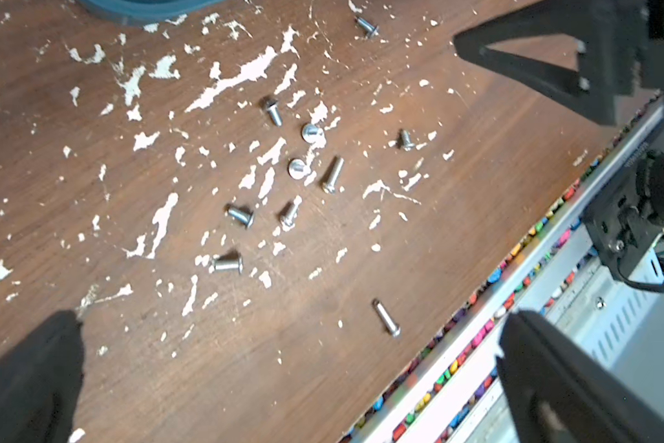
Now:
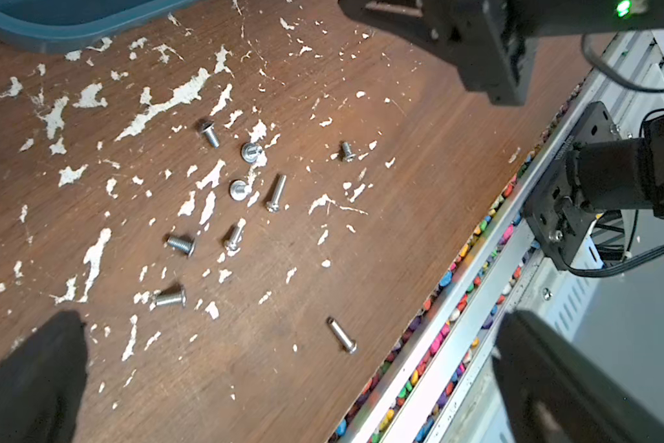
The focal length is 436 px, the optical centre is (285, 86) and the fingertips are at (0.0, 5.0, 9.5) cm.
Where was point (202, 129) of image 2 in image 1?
[266, 107]
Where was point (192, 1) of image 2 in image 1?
out of view
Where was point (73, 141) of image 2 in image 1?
[147, 109]
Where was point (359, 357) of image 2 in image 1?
[401, 341]
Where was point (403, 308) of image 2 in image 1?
[449, 299]
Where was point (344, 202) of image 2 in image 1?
[398, 189]
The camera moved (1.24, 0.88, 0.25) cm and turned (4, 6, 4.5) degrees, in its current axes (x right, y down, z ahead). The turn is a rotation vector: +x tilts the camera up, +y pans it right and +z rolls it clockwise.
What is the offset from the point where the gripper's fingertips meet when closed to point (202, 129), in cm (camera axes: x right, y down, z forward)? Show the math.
In image 1: (266, 107)
Lens distortion: small
Without the rotation = (266, 107) rotated by (-4, -6, -4.5) degrees = (223, 141)
Shift in x = 223 - 202 = 21 px
Pixels from centre = 223 - 285 = -62 px
Depth = (focal length * move right - pixels from centre * move ahead) / shift = (436 * 1.24 - (-62) * 0.25) / 21 = (540.64 - (-15.5)) / 21 = 556.14 / 21 = 26.5 cm
Right of the camera ~ -5.1 cm
Down from the camera ~ 2.4 cm
Offset = (right, down, depth) - fingertips = (-5.1, 2.4, 26.5) - (0.0, 5.0, 9.5) = (-5.1, -2.6, 17.0) cm
Between the fingers? no
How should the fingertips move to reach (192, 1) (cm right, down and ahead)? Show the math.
In image 1: out of view, so can't triangulate
Estimated depth ~ 21.7 cm
Right of the camera ~ -4.7 cm
Down from the camera ~ -4.0 cm
Offset = (right, down, depth) - fingertips = (-4.7, -4.0, 21.7) - (0.0, 5.0, 9.5) = (-4.7, -9.0, 12.2) cm
Between the fingers? no
